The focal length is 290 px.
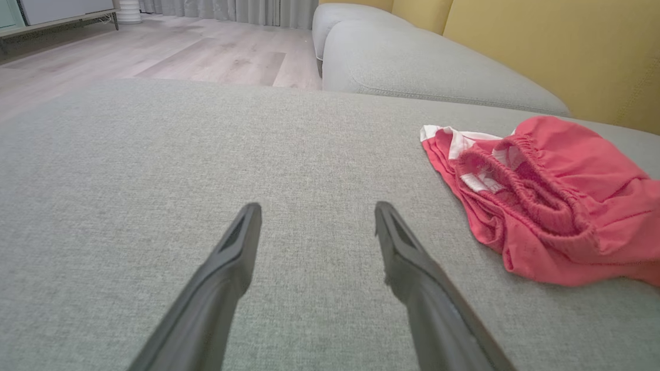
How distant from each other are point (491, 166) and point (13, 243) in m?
0.320

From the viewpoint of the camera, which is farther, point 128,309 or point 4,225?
point 4,225

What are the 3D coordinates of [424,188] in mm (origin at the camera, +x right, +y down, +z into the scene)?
(76, 3, 235)

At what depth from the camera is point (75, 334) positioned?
0.415ft

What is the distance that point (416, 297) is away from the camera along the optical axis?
0.077 meters

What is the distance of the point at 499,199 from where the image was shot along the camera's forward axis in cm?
20.4

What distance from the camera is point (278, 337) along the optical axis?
13.9 centimetres

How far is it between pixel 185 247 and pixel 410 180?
0.577 ft

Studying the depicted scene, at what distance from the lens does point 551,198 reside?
194 millimetres

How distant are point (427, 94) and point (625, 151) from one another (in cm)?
35.0

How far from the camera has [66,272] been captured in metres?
0.147

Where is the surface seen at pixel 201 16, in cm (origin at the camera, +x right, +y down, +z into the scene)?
(-149.2, -196.3, 322.4)

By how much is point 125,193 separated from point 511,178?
0.273 m

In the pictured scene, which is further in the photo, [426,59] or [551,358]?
[426,59]

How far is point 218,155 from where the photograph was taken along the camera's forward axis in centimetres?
24.2

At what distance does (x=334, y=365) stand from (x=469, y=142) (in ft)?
0.654

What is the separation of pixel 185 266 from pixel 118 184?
0.097 meters

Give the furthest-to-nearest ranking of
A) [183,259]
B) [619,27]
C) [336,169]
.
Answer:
[619,27] → [336,169] → [183,259]

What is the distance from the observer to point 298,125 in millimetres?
301

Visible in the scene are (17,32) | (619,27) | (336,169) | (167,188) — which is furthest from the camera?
(17,32)

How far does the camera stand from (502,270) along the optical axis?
18.4 cm

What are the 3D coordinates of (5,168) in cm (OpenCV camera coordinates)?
(-26.1, -1.4, 20.7)
